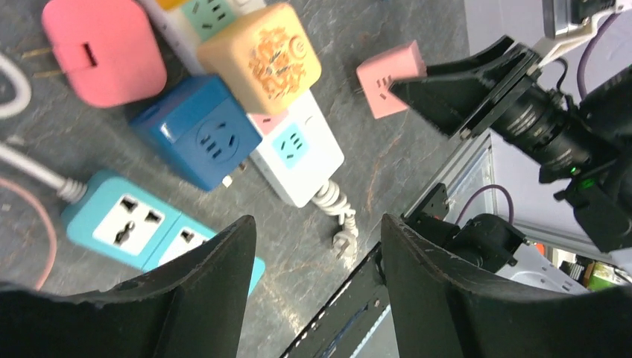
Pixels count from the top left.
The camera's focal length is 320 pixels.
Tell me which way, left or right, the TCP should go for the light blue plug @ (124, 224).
Left
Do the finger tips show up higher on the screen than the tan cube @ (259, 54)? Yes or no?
No
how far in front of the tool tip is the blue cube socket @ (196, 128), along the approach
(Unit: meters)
0.079 meters
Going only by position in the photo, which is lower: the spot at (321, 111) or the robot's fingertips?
The robot's fingertips
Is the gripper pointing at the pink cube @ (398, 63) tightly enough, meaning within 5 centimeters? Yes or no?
No
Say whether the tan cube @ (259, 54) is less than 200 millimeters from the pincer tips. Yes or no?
Yes
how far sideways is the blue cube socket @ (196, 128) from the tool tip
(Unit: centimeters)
Left by 7.9 centimeters
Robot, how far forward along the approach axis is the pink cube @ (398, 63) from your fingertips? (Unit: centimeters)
21.3 centimeters
